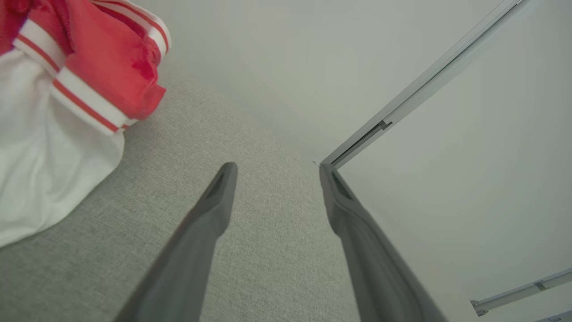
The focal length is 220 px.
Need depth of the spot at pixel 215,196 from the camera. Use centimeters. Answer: 8.3 centimeters from the camera.
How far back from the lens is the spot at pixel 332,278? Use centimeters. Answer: Depth: 25.6 centimeters.
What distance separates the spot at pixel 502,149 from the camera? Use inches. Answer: Roughly 25.8 inches.
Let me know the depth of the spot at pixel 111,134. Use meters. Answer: It's 0.128 meters away.
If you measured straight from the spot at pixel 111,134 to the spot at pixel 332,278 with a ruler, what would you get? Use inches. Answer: 10.2 inches or so.
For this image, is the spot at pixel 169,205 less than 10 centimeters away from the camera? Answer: No.
